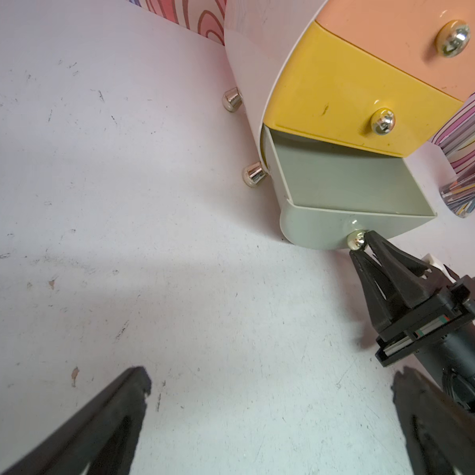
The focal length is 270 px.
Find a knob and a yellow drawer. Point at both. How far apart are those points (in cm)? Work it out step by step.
Knob: at (453, 37), depth ≈ 20.0 cm
Yellow drawer: at (337, 83), depth ≈ 21.6 cm
Difference in the image plane ≈ 8.7 cm
Depth difference = 21.6 - 20.0 = 1.6 cm
Straight-line distance = √(difference in the image plane² + depth difference²) = √(8.7² + 1.6²) = 8.8 cm
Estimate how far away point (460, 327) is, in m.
0.222
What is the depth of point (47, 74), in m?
0.268
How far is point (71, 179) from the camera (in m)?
0.230
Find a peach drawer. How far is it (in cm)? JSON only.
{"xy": [392, 28], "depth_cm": 19.3}
